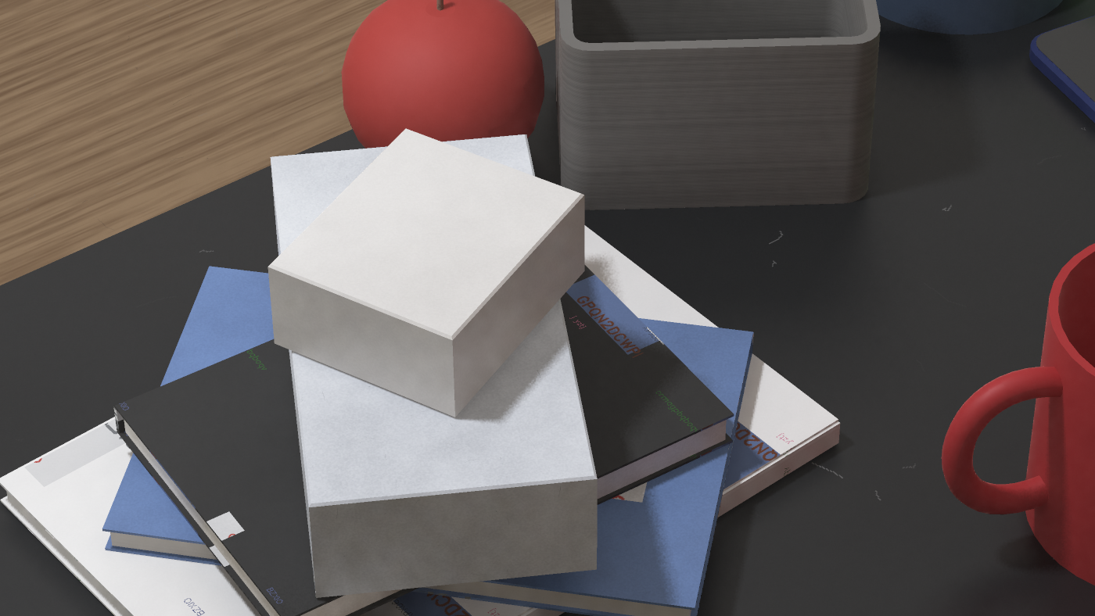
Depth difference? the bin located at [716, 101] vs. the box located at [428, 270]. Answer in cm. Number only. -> 16
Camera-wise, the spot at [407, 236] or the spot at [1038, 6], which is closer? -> spot at [407, 236]
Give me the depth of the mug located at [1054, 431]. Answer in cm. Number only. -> 104
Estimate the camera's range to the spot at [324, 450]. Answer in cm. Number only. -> 100
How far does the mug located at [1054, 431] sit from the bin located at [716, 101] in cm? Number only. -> 20
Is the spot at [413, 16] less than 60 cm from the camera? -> No
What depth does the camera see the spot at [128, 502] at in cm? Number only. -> 107
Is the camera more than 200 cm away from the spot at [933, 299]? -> No
